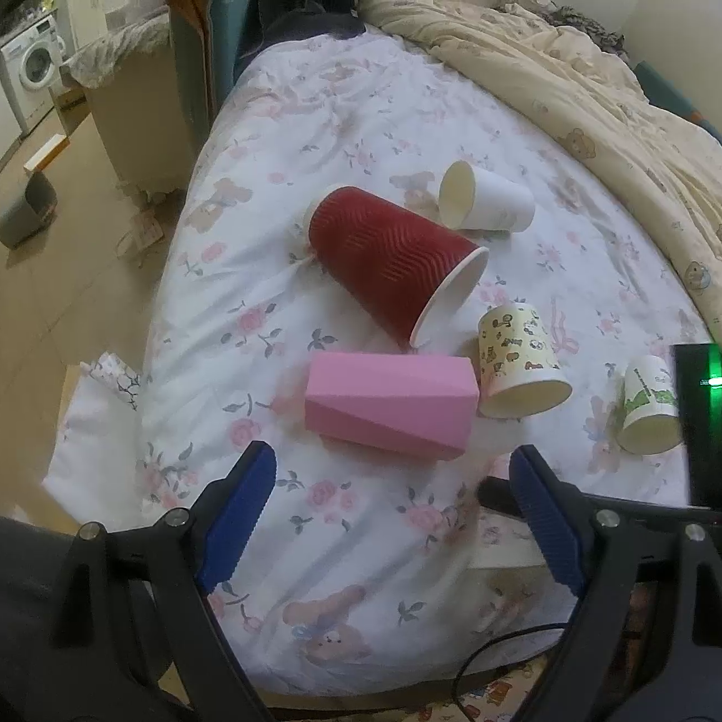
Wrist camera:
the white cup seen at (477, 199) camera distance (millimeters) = 267
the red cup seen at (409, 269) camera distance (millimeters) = 204
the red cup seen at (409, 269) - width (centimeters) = 7
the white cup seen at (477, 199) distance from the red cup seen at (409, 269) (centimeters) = 12
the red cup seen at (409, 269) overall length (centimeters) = 14
